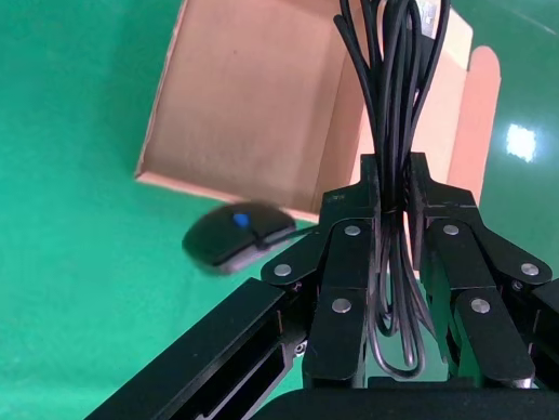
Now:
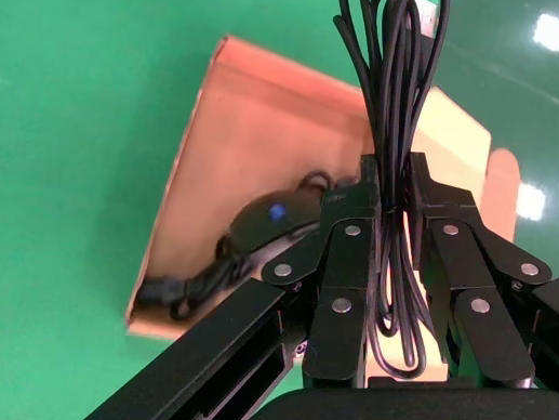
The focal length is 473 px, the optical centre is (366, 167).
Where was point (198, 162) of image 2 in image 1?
[194, 43]
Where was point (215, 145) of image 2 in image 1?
[210, 28]
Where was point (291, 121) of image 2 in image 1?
[283, 13]
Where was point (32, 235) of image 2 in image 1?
[40, 95]
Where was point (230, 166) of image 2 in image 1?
[225, 49]
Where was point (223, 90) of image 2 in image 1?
out of view
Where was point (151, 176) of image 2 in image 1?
[150, 52]
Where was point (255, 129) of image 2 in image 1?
[249, 17]
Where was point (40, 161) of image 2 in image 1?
[45, 28]
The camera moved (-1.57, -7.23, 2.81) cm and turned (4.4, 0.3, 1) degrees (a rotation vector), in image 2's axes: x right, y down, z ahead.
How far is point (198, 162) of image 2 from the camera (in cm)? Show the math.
Match in image 1: (194, 43)
Lens distortion: small
With the camera's turn undone = (194, 43) rotated by (-4.4, -0.3, -1) degrees = (192, 84)
Shift in y = 84 − 162 = -78 px
Pixels from centre = 84 − 167 = -83 px
Depth = (focal length × move down − pixels from centre × move ahead) / shift = (473 × (-7.23) − (-83) × 2.81) / (-78) = (-3419.79 − (-233.23)) / (-78) = -3186.56 / (-78) = 40.9 cm
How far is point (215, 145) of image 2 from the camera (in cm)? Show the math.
Match in image 1: (210, 28)
Lens distortion: small
With the camera's turn undone = (210, 28) rotated by (-4.4, -0.3, -1) degrees = (208, 69)
Shift in y = 69 − 145 = -76 px
Pixels from centre = 69 − 167 = -98 px
Depth = (focal length × move down − pixels from centre × move ahead) / shift = (473 × (-7.23) − (-98) × 2.81) / (-76) = (-3419.79 − (-275.38)) / (-76) = -3144.41 / (-76) = 41.4 cm
